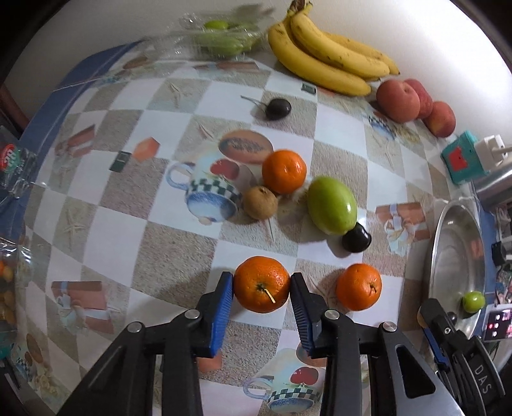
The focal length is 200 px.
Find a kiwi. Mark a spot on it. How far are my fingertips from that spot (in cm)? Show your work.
Where the fingertips would meet: pixel (258, 276), depth ~ 13.1 cm
Kiwi: pixel (260, 203), depth ~ 14.2 cm
Ahead = object depth - fingertip depth = 14.2 - 13.1 = 1.1 cm
Right of the fingertips ~ 0.1 cm
Down from the fingertips ~ -5.1 cm
Straight-line distance = sqrt(ahead**2 + right**2 + down**2) = sqrt(1.1**2 + 0.1**2 + (-5.1)**2) = 5.2 cm
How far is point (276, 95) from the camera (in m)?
0.193
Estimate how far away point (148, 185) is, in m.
0.156
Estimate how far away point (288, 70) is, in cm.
21.6
